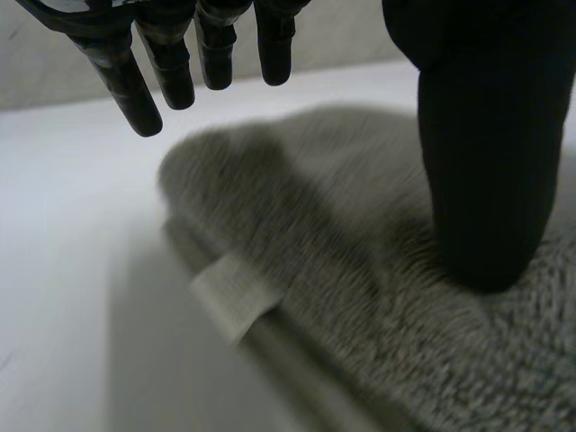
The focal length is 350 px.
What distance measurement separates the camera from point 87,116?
0.506 m

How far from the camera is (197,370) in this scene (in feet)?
0.814

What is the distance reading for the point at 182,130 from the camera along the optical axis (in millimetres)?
473

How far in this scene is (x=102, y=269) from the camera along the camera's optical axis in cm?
29.9

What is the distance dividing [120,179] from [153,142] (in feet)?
0.267

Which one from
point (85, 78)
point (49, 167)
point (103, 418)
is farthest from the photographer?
point (85, 78)

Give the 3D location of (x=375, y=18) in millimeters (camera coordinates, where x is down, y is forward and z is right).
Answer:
(-390, 681, 169)

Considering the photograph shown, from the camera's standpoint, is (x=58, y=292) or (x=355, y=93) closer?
(x=58, y=292)

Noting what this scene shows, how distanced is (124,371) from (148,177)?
0.216m

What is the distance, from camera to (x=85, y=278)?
0.291m

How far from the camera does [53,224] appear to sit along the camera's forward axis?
0.326 metres

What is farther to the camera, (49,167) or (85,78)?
(85,78)

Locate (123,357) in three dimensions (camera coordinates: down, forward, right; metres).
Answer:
(0.099, 0.250, -0.118)

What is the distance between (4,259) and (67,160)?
0.150 meters

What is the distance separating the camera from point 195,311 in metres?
0.281

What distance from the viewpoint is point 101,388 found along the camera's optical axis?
0.234 m

